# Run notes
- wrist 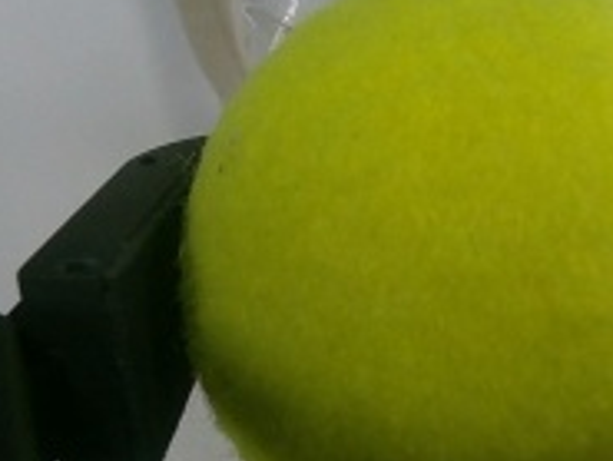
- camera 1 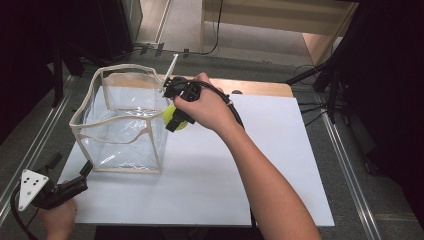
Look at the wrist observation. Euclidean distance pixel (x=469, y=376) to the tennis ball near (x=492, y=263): 1 cm
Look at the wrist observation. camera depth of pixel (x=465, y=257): 6 cm
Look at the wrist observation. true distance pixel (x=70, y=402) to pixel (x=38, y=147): 25 cm
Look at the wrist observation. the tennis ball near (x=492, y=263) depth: 6 cm
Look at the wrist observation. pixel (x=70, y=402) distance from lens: 8 cm
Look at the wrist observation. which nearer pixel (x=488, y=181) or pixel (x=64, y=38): pixel (x=488, y=181)
